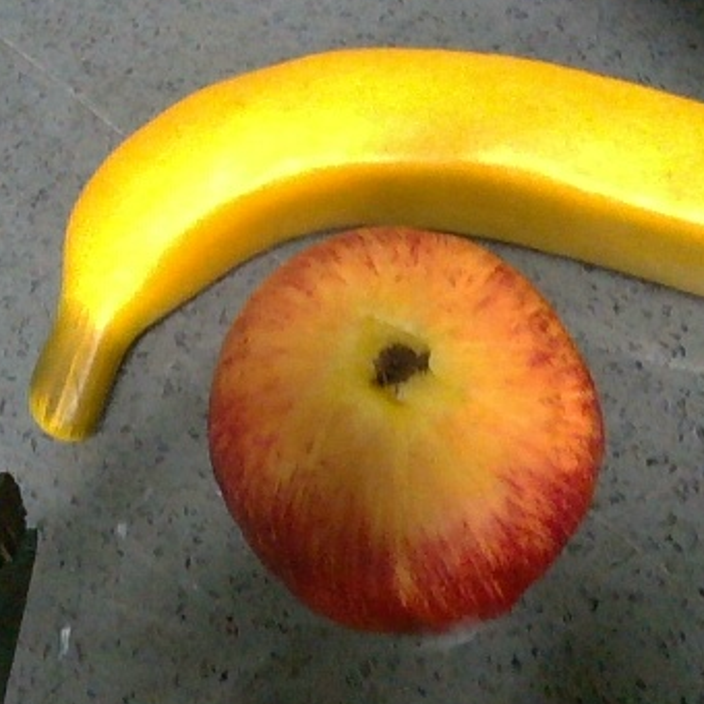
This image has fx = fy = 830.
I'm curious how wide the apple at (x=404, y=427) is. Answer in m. 0.062 m
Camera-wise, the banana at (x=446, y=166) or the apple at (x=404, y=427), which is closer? the apple
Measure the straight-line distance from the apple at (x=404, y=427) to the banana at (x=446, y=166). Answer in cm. 7.3 cm
